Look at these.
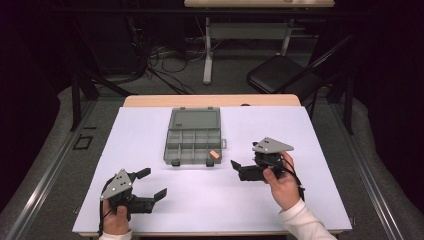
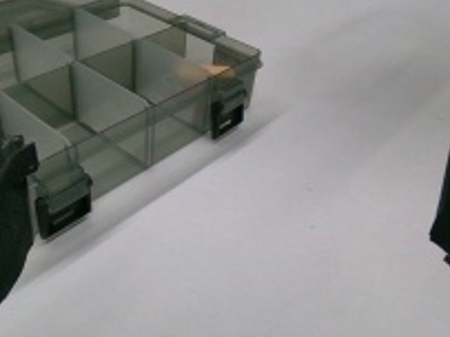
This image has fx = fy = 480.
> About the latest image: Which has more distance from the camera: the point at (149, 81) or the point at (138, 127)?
The point at (149, 81).
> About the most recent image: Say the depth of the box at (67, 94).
Roughly 277mm.
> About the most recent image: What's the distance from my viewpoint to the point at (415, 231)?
Roughly 251mm.
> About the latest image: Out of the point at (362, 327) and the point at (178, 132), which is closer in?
The point at (362, 327).
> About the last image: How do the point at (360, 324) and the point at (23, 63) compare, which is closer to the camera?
The point at (360, 324).
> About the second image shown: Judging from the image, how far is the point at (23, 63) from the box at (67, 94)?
Roughly 51mm.
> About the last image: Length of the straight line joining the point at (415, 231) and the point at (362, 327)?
Roughly 72mm.
